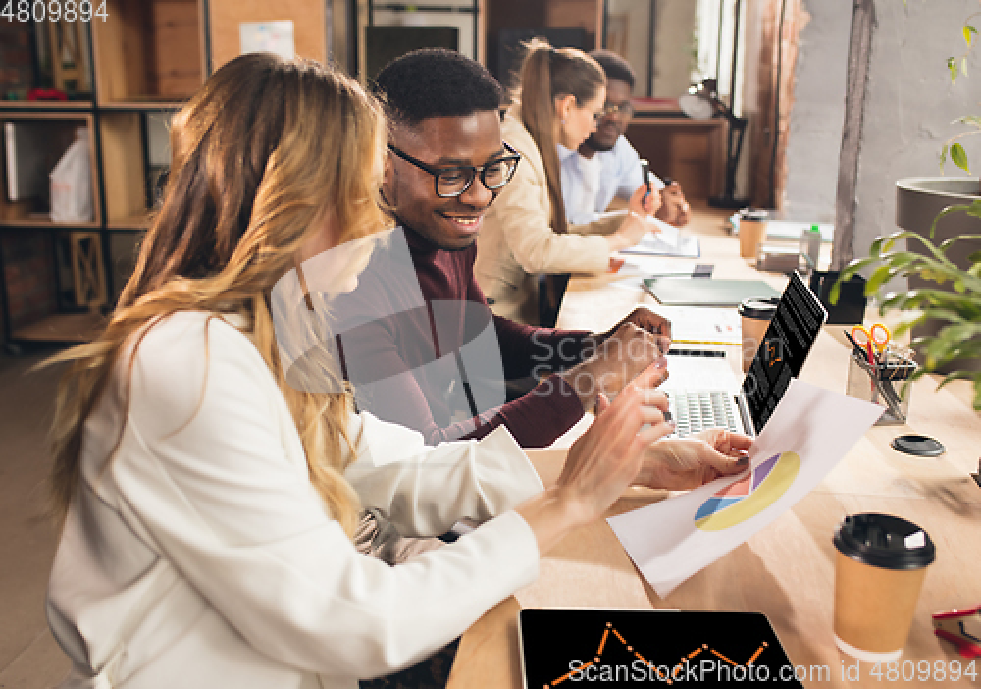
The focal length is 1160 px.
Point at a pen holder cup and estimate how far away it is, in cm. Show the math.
Location: (881, 387)
Edges: (848, 358), (909, 409)
Apparent size = sqrt((909 - 848)^2 + (409 - 358)^2) = 80 px
Real size: about 9.3 cm
Distance from the camera = focal length * real size / apparent size = 1160 * 9.3 / 80 = 134.8 cm
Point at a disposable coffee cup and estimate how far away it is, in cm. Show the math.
Location: (877, 583)
Edges: (866, 660), (887, 515)
Apparent size = sqrt((887 - 866)^2 + (660 - 515)^2) = 147 px
Real size: about 12.0 cm
Distance from the camera = focal length * real size / apparent size = 1160 * 12.0 / 147 = 94.7 cm
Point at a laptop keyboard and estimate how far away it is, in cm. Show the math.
Location: (703, 411)
Edges: (670, 407), (736, 413)
Apparent size = sqrt((736 - 670)^2 + (413 - 407)^2) = 66 px
Real size: about 8.1 cm
Distance from the camera = focal length * real size / apparent size = 1160 * 8.1 / 66 = 142.4 cm
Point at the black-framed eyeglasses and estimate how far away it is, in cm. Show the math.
Location: (467, 173)
Edges: (389, 150), (516, 167)
Apparent size = sqrt((516 - 389)^2 + (167 - 150)^2) = 128 px
Real size: about 17.2 cm
Distance from the camera = focal length * real size / apparent size = 1160 * 17.2 / 128 = 155.9 cm
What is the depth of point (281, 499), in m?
0.960
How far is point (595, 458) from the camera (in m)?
1.066
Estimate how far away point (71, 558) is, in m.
1.020
